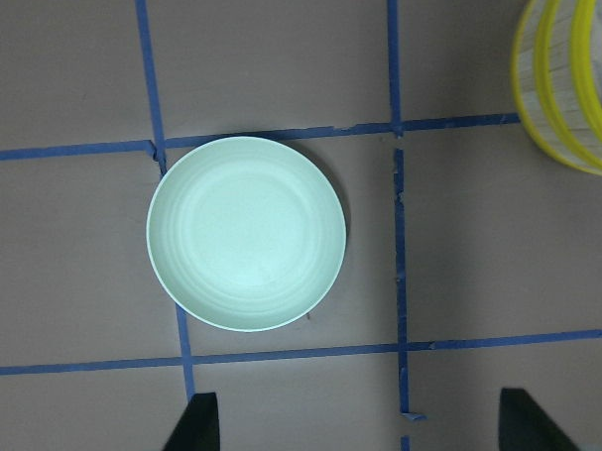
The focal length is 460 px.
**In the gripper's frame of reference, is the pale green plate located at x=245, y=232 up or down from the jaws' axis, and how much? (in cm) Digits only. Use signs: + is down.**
-2.9

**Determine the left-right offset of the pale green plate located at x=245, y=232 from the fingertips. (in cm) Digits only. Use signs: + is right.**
-9.1

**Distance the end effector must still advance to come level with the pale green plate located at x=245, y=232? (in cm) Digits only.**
32.8

